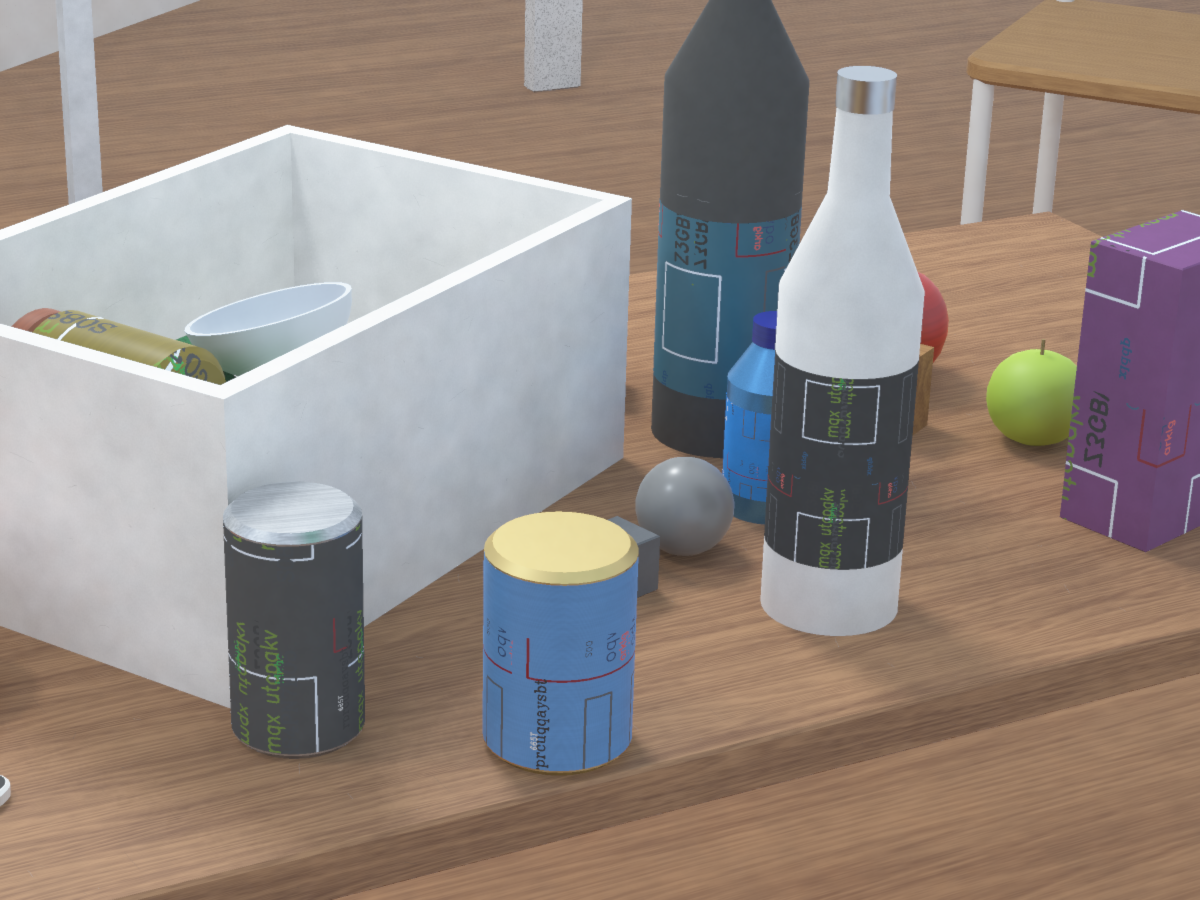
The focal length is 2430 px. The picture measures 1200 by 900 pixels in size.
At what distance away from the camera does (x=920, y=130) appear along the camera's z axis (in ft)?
14.736

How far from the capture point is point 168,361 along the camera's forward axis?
1.261m

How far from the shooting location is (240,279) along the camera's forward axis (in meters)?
1.552

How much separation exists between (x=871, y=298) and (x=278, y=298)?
37.0 centimetres

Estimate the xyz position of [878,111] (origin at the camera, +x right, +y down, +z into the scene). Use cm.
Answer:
(14.0, -17.0, 122.1)

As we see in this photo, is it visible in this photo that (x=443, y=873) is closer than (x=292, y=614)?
No

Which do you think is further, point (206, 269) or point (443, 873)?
point (443, 873)

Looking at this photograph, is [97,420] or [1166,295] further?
[1166,295]

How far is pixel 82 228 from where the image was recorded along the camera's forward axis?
1.412 meters

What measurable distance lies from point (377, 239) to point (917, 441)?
36.9 cm

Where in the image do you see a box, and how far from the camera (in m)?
[1138, 387], 1.390 m

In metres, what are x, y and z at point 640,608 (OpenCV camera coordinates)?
(0.022, 0.087, 1.337)

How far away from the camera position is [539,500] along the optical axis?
1.443 m

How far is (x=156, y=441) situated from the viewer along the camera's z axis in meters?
1.189

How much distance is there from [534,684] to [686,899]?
1095 mm

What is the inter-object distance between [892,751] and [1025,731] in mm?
1275

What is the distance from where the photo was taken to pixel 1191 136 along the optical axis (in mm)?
4502

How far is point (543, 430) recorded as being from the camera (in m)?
1.428
